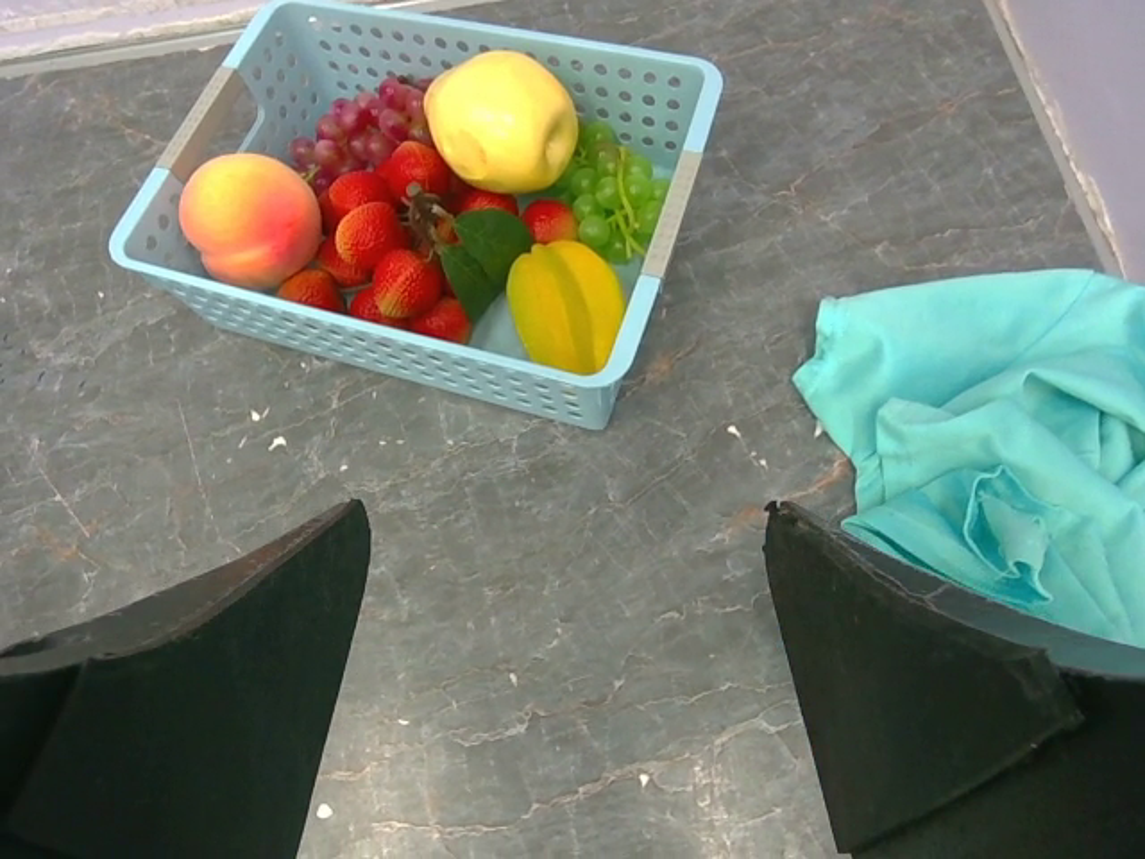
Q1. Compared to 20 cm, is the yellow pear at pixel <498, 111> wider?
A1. no

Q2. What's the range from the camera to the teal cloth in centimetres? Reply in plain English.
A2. The teal cloth sits 34.8 cm from the camera.

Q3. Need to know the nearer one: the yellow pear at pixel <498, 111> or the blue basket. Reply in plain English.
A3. In this photo, of the yellow pear at pixel <498, 111> and the blue basket, the one closer to the camera is the yellow pear.

